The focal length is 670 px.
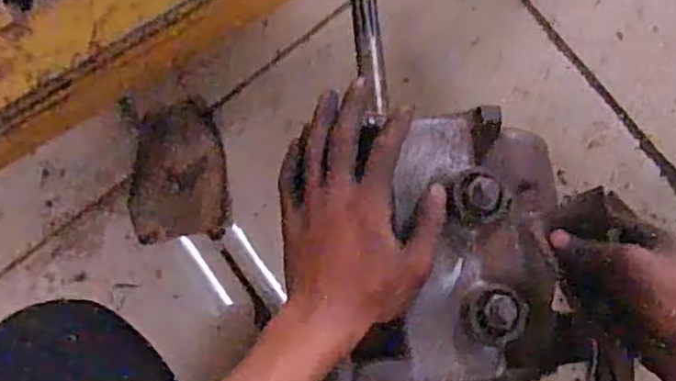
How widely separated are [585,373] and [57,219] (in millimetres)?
570

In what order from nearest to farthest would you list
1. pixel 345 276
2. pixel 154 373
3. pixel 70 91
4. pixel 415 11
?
pixel 345 276, pixel 154 373, pixel 70 91, pixel 415 11

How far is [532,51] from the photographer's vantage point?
26.49 inches

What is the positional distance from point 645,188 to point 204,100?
460 mm

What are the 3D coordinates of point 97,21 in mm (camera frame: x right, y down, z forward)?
(-194, -138, 591)

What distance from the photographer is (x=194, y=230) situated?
0.729m

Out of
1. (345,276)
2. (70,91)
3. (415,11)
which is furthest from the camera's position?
(415,11)

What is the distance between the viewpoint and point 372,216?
0.438 metres

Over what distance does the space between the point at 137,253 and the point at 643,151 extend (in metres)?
0.529

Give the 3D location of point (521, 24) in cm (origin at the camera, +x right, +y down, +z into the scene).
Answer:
(19.0, -17.2, 68.0)

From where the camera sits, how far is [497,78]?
67.3cm

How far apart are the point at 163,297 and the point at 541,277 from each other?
1.356 ft

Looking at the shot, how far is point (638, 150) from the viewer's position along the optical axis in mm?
628

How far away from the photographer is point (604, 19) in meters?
0.657

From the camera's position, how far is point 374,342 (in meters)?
0.443

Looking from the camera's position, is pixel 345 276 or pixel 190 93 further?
pixel 190 93

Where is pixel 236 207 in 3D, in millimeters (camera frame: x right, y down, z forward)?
(-103, 19, 727)

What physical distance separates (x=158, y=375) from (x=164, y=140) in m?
0.293

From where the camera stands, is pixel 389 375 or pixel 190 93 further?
pixel 190 93

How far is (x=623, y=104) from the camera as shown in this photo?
0.639m

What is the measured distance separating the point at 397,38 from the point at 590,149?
0.739 ft

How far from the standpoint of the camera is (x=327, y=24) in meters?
0.735

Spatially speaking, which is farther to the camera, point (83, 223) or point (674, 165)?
point (83, 223)
